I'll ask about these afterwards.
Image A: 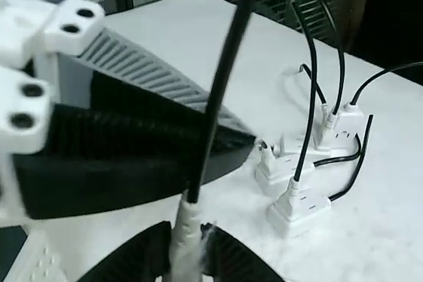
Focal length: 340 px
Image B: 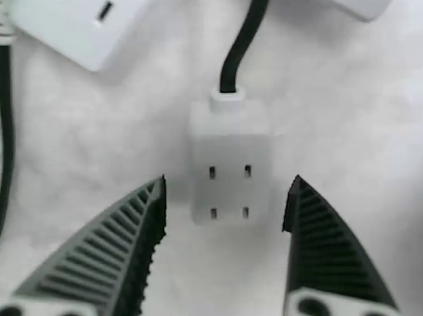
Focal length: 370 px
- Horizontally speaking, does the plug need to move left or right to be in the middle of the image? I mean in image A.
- Left.
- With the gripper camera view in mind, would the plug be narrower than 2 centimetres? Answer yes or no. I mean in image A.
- No.
